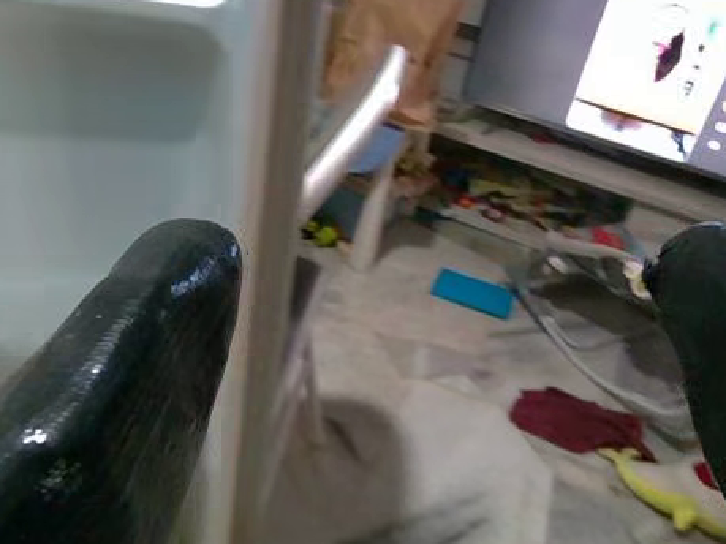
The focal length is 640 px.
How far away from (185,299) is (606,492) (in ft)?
3.966

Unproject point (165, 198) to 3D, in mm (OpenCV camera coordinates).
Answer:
(-111, -42, 361)

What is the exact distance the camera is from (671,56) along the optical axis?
1.608m

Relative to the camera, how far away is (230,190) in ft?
1.154

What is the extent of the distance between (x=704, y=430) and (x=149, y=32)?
319 mm

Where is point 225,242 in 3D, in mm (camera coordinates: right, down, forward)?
(-21, -5, 96)

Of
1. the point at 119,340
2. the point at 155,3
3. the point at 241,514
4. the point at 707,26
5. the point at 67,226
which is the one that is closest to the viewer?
the point at 119,340

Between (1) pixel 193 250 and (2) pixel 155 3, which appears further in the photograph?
(2) pixel 155 3

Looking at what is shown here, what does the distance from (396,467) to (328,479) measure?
12.0 centimetres

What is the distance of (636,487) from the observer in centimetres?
112.5

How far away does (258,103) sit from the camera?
320 millimetres

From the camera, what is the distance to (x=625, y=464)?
1167mm

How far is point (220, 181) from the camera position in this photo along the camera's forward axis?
1.172 feet

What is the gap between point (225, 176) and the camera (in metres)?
0.354

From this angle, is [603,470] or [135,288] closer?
[135,288]

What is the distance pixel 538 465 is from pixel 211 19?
1052 millimetres

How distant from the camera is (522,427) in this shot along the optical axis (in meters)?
1.226

